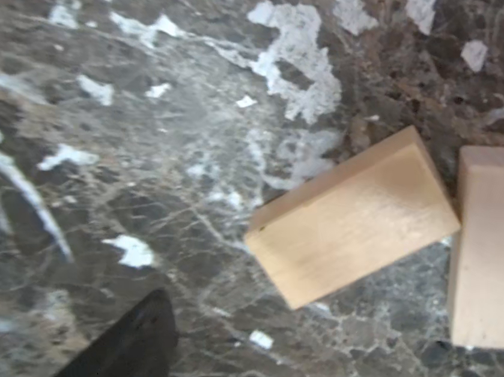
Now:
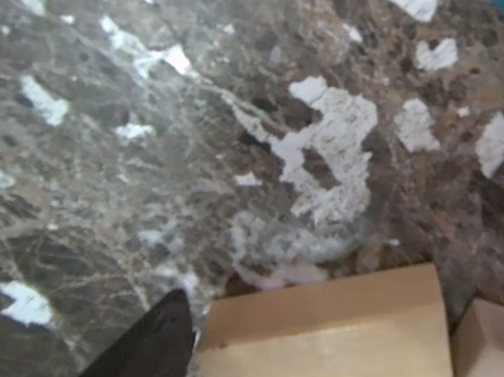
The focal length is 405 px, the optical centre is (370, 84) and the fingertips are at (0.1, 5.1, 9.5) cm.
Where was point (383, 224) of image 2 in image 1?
[359, 105]
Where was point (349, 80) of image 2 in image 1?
out of view
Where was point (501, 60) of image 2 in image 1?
out of view
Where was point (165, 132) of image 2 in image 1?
[177, 84]
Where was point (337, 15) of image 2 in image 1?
out of view
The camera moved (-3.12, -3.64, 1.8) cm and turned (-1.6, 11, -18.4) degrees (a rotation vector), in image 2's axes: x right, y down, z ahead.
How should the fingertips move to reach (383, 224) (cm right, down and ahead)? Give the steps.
Match in image 1: (359, 105)
Lens distortion: small
Without the rotation = (359, 105) rotated by (1.6, -11, 18.4) degrees = (277, 77)
Disparity in y = 77 - 224 = -147 px
Pixels from centre = 77 - 84 = -7 px
Depth = (focal length · move down - pixels from centre · move ahead) / disparity = (405 · (-3.64) - (-7) · 1.8) / (-147) = (-1474.2 - (-12.6)) / (-147) = -1461.6 / (-147) = 9.9 cm
Right of the camera ≈ 0.3 cm
Down from the camera ≈ 3.2 cm
Offset = (right, down, depth) - fingertips = (0.3, 3.2, 9.9) - (0.1, 5.1, 9.5) = (0.2, -1.9, 0.4) cm
Is that point where the fingertips would close? maybe
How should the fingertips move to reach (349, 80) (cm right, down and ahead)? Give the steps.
Match in image 1: out of view, so can't triangulate
Depth by eye ≈ 9.3 cm
Right of the camera = (x - centre x) · depth / focal length = (349 - 370) · 9.3 / 405 = -0.5 cm
Down from the camera = (y - centre y) · depth / focal length = (80 - 84) · 9.3 / 405 = -0.1 cm
Offset = (right, down, depth) - fingertips = (-0.5, -0.1, 9.3) - (0.1, 5.1, 9.5) = (-0.6, -5.2, -0.2) cm
Is that point where the fingertips would close? no
